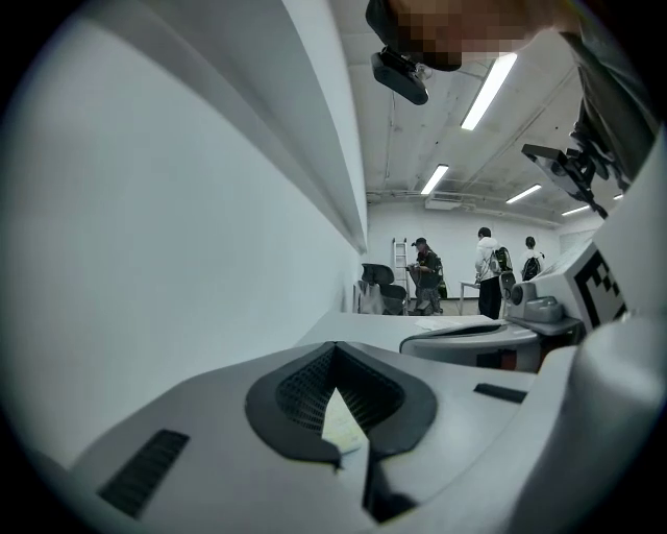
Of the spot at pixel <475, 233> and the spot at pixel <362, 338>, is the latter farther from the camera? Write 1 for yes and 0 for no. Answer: 0
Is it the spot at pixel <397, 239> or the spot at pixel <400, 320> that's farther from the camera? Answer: spot at pixel <397, 239>
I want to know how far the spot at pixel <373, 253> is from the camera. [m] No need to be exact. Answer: 4.7
